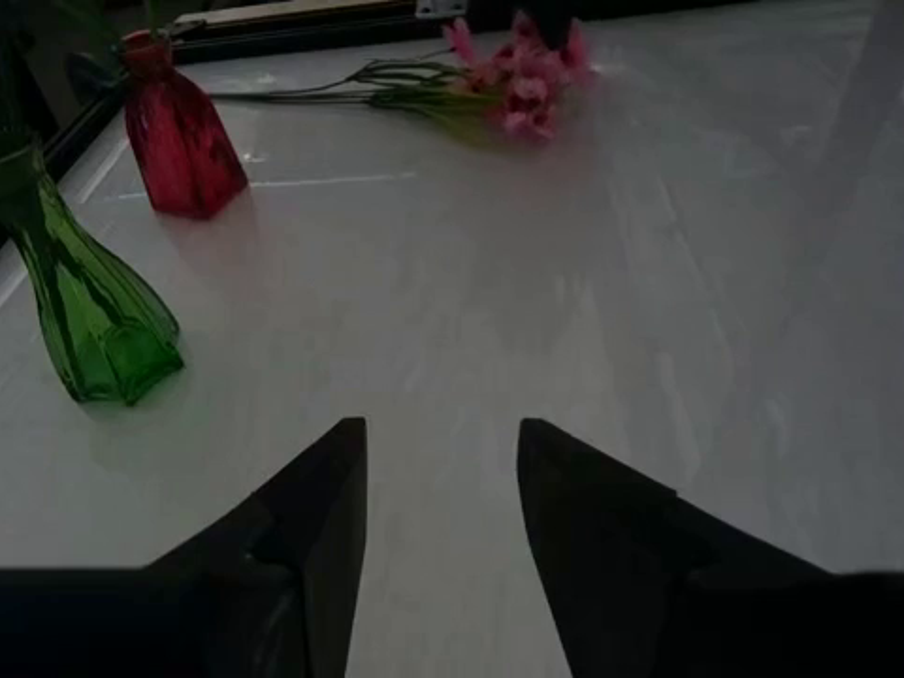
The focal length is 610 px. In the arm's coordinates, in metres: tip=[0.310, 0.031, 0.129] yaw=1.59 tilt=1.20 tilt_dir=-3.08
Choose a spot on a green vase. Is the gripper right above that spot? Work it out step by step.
Green vase: at (108, 321)
Where the gripper would land: below the picture
Offset right in the picture ≈ -0.156 m
Offset up in the picture ≈ 0.155 m
Picture right, in the arm's axes = (cos(yaw), sin(yaw)) = (cos(1.59), sin(1.59)) = (-0.019, 1.000)
Picture up, in the arm's axes = (-sin(yaw), cos(yaw)) = (-1.000, -0.019)
Move = offset right × picture right + offset up × picture up = -0.156 × (-0.019, 1.000) + 0.155 × (-1.000, -0.019) = (-0.152, -0.159) m
Goal = tip + move = (0.310, 0.031) + (-0.152, -0.159) = (0.158, -0.128) m
Distance to move = √((-0.152)² + (-0.159)²) = 0.220 m
Lined up (within 0.02 m)? 0.220 ≥ 0.02, so no
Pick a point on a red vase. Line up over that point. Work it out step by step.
Red vase: at (191, 168)
Where the gripper would land: below the picture
Offset right in the picture ≈ -0.151 m
Offset up in the picture ≈ 0.303 m
Picture right, in the arm's axes = (cos(yaw), sin(yaw)) = (cos(1.59), sin(1.59)) = (-0.019, 1.000)
Picture up, in the arm's axes = (-sin(yaw), cos(yaw)) = (-1.000, -0.019)
Move = offset right × picture right + offset up × picture up = -0.151 × (-0.019, 1.000) + 0.303 × (-1.000, -0.019) = (-0.300, -0.157) m
Goal = tip + move = (0.310, 0.031) + (-0.300, -0.157) = (0.010, -0.126) m
Distance to move = √((-0.300)² + (-0.157)²) = 0.339 m
Lined up before moving (within 0.02 m)? 0.339 ≥ 0.02, so no
